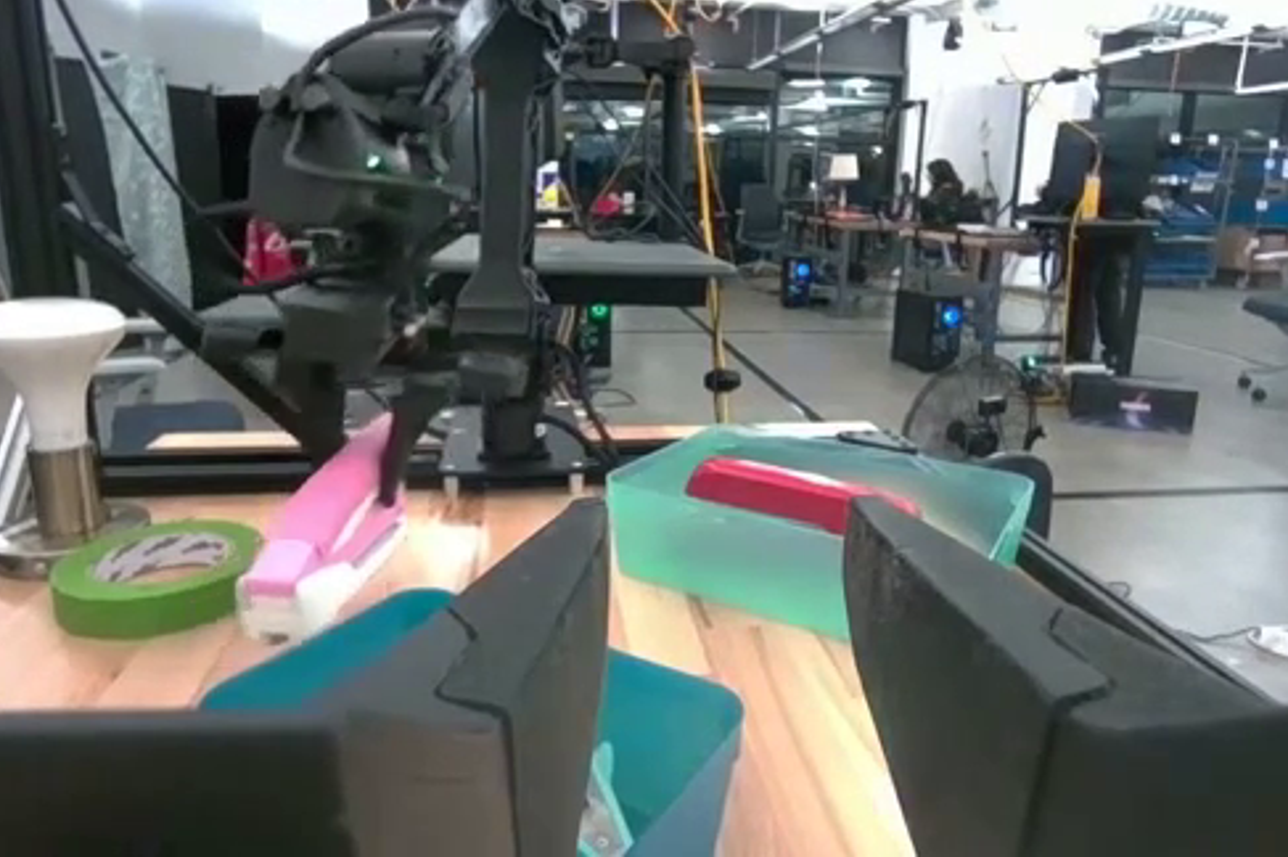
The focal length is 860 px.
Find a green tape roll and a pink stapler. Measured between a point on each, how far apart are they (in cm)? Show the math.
Green tape roll: at (112, 607), depth: about 48.7 cm
Pink stapler: at (329, 538), depth: about 45.2 cm
Difference across the image: about 14.6 cm
Depth difference = 48.7 - 45.2 = 3.5 cm
Total distance = sqrt(difference across the image^2 + depth difference^2) = sqrt(14.6^2 + 3.5^2) = 15.0 cm
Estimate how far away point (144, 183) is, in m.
4.432
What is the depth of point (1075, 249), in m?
3.843
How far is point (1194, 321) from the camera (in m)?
5.341
